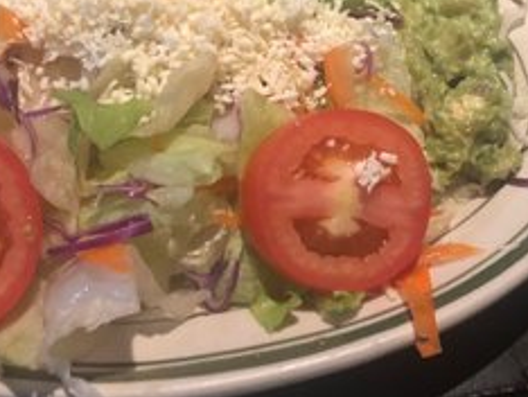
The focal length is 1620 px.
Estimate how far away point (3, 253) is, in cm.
45.7
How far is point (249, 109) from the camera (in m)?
0.488
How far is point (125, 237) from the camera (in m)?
0.464
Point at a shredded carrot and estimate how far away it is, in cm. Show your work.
Location: (423, 294)
Edge pixels: (418, 353), (438, 244)
Apparent size = sqrt((438 - 418)^2 + (353 - 244)^2) = 111 px
Physical size: about 3.2 cm
Distance = focal length * physical size / apparent size = 1620 * 3.2 / 111 = 46.7 cm
